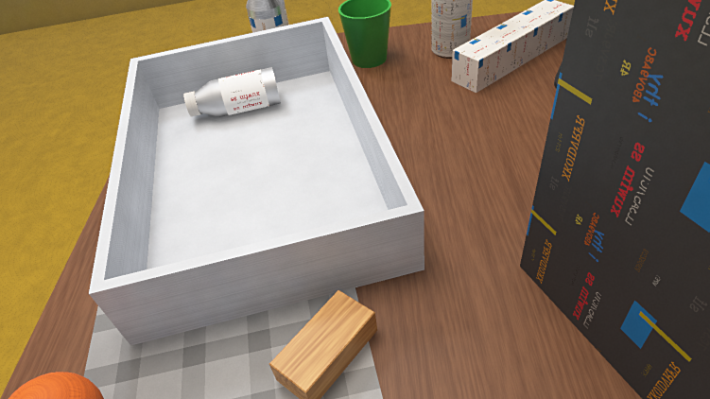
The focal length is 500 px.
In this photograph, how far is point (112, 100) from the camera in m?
2.37

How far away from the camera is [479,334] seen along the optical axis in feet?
1.30

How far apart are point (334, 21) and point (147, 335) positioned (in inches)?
100.47

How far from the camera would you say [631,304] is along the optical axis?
323 millimetres

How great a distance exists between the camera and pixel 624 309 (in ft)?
1.09

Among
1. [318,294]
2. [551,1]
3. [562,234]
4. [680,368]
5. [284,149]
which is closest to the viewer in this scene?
[680,368]

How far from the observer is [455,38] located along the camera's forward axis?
0.68 meters

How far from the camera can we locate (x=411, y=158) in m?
0.56

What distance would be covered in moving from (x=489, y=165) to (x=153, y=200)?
366mm

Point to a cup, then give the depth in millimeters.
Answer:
(366,30), 662 millimeters

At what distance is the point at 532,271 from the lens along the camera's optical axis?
42.1 centimetres

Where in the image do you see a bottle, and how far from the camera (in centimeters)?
(234,95), 62.0 centimeters

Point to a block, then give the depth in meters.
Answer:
[324, 348], 0.367 meters

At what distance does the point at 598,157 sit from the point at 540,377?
0.17 meters

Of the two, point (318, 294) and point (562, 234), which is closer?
point (562, 234)

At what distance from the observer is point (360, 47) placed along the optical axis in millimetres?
685

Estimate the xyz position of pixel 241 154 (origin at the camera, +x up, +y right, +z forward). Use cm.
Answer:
(5.3, -13.4, 58.8)

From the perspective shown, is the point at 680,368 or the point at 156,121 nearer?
the point at 680,368

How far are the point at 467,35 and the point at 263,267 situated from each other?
0.46 meters

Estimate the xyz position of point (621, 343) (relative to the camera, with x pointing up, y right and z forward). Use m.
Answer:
(-0.099, 0.183, 0.346)
